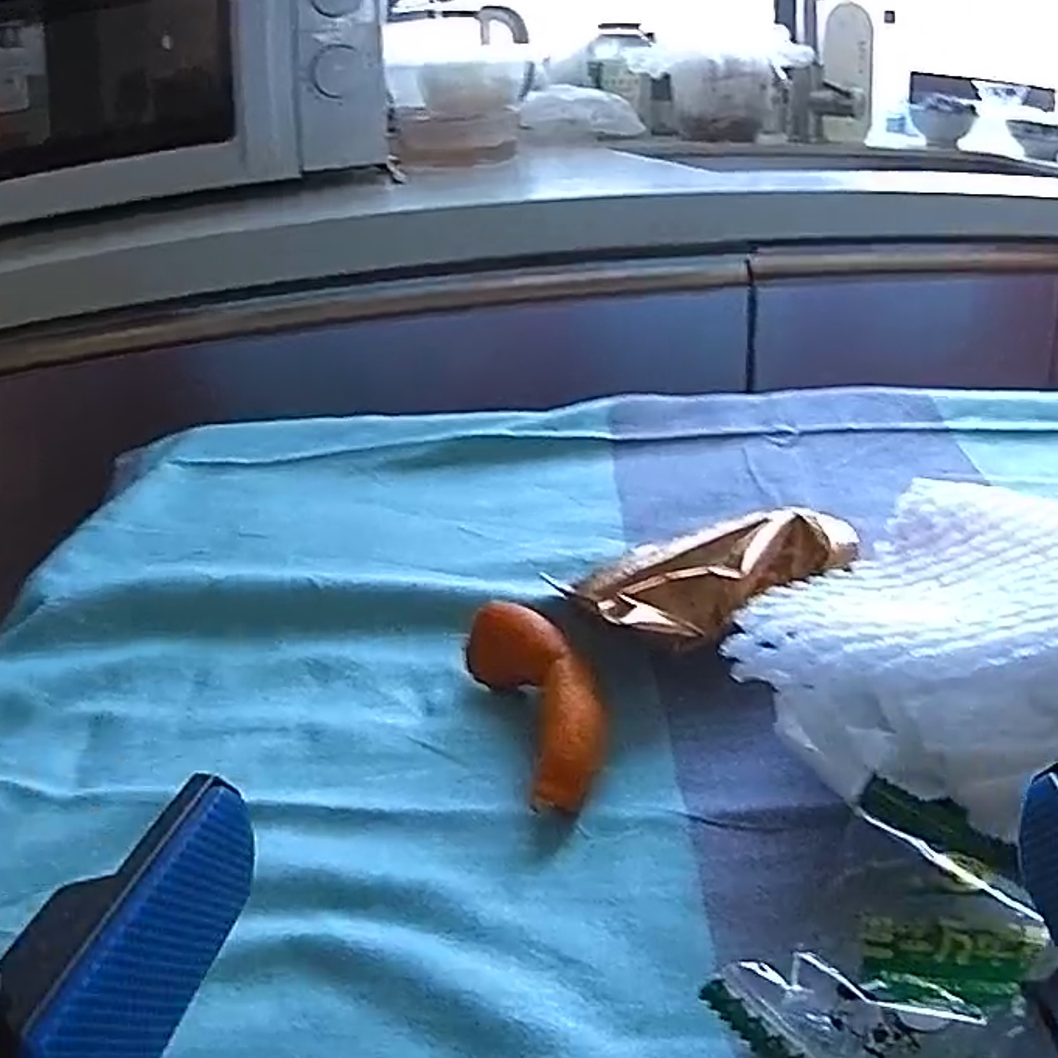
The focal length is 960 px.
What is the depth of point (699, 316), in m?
0.736
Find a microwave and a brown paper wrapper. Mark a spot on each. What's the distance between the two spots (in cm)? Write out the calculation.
Microwave: pixel (196, 55), depth ≈ 69.0 cm
Brown paper wrapper: pixel (687, 588), depth ≈ 29.2 cm
Offset across the image ≈ 56.6 cm
Depth offset = 69.0 - 29.2 = 39.8 cm
Total distance = √(offset across the image² + depth offset²) = √(56.6² + 39.8²) = 69.2 cm
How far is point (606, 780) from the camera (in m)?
0.247
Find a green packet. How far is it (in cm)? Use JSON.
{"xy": [886, 1015], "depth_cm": 17.6}
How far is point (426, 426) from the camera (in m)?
0.462
